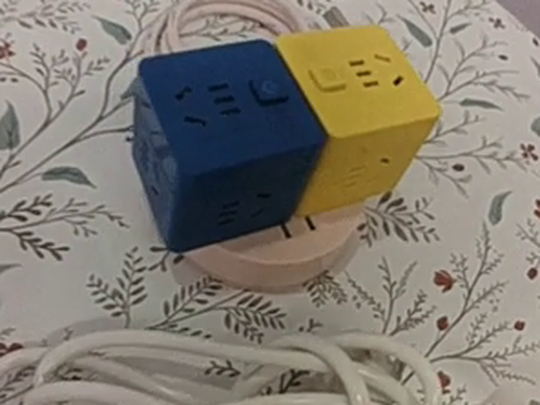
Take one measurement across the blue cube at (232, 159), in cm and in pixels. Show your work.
Physical size ~ 7.8 cm
Edges: (202, 49), (252, 230)
Size in the image = sqrt((252 - 202)**2 + (230 - 49)**2) = 188 px
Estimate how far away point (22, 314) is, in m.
0.249
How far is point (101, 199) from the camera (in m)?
0.293
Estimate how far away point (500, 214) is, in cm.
35.8
